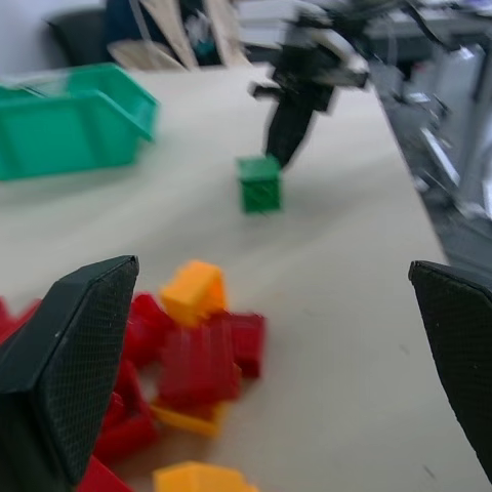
Estimate depth: the green block at <258, 171>. Tell me briefly. -> It's roughly 31.1 cm from the lens.
What's the actual width across the green block at <258, 171>? Tell me briefly. -> It measures about 3.0 cm.
What is the true length of the green block at <258, 171>, not its size in pixels? Tell me briefly. -> It measures roughly 4.6 cm.
